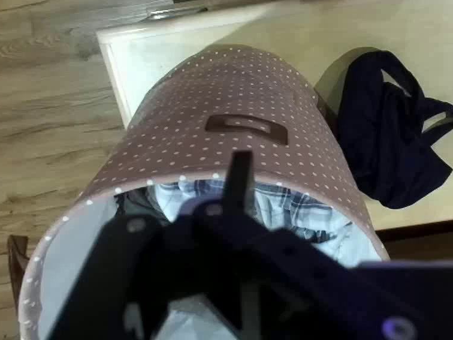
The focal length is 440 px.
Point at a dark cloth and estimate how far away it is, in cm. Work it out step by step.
Position in the image: (398, 167)
Opposite edges: (342, 93), (445, 180)
Size in the image = sqrt((445 - 342)^2 + (180 - 93)^2) = 135 px
Actual size ≈ 25.2 cm
Depth = focal length * actual size / size in the image = 440 * 25.2 / 135 = 82.1 cm
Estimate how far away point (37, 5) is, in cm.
118.7
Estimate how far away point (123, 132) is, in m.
1.325
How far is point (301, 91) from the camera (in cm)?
68.6
